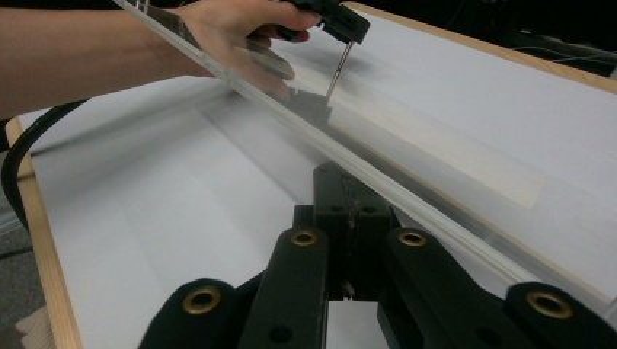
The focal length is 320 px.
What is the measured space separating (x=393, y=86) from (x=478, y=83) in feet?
0.316

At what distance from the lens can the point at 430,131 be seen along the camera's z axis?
302mm

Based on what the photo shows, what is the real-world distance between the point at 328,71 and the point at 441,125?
0.158 meters

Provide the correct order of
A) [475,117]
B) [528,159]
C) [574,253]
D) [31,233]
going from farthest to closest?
[475,117]
[528,159]
[31,233]
[574,253]

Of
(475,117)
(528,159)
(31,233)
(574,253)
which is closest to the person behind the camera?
(574,253)

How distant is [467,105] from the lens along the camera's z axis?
0.330 meters

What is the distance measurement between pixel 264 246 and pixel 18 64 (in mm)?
213

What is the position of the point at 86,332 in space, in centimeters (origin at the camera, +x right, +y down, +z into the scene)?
(-12.9, 9.2, 18.3)

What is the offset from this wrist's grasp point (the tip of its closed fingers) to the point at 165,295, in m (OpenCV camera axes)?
(-0.098, 0.070, 0.085)

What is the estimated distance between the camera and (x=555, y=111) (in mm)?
316

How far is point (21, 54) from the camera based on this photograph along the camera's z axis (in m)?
0.219

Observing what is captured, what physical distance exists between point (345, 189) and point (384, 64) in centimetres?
35.2

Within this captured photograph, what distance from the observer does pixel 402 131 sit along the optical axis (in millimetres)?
303

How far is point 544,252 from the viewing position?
0.673ft

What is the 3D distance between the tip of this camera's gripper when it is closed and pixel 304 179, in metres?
0.152

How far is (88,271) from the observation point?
0.211 metres

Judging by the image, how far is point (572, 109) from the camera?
31.6cm

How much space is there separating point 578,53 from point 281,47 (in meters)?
1.967

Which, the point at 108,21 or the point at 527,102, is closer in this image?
the point at 108,21

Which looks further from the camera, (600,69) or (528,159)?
(600,69)

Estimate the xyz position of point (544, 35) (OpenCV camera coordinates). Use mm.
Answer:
(1358, -795, 1799)

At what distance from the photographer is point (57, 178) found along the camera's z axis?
278 mm

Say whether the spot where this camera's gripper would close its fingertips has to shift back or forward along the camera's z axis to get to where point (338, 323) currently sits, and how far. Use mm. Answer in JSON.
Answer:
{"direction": "forward", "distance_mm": 68}

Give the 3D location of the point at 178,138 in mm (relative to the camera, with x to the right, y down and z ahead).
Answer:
(-127, -35, 310)

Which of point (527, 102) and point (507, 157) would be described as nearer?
point (507, 157)

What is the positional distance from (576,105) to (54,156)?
1.708 ft

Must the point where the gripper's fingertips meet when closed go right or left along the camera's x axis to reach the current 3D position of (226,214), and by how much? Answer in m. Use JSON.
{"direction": "left", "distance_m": 0.071}
